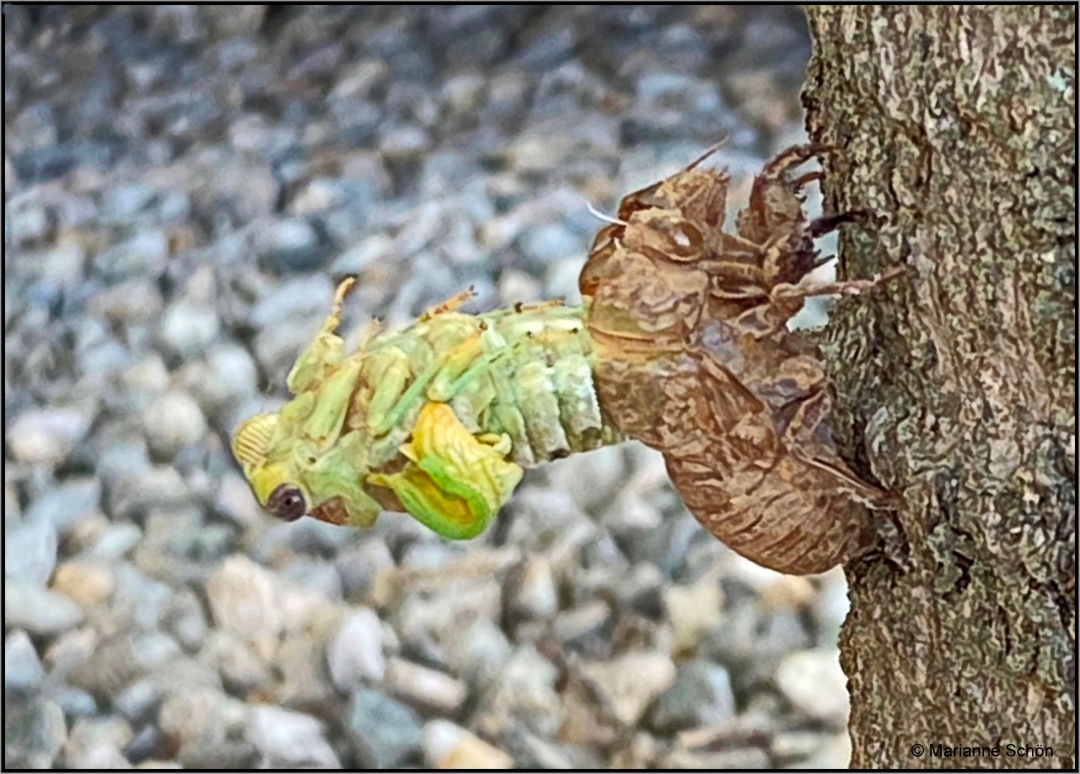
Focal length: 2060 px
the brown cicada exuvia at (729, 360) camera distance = 14.9 centimeters.
